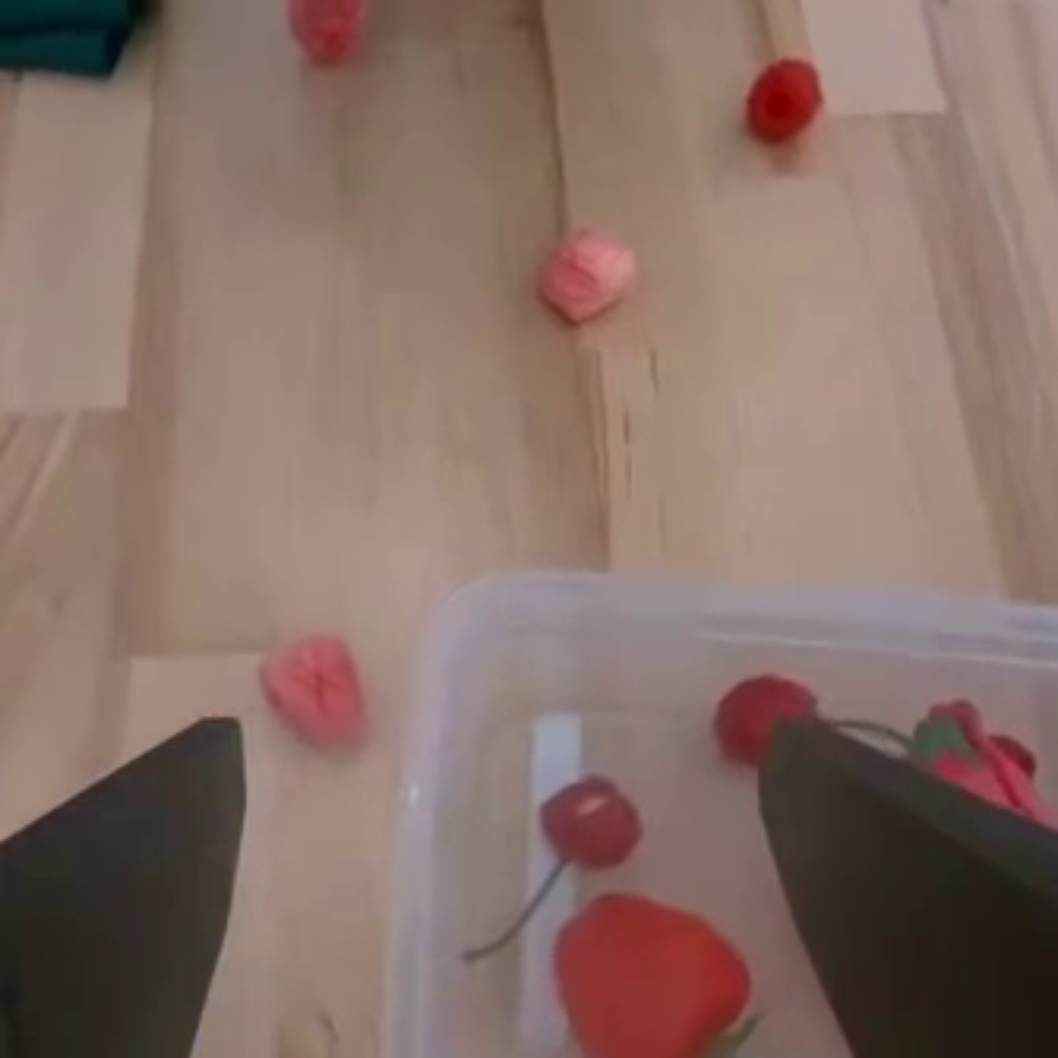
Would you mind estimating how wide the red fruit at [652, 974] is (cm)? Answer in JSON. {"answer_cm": 4.2}
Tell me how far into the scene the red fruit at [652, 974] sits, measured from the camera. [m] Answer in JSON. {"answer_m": 0.224}
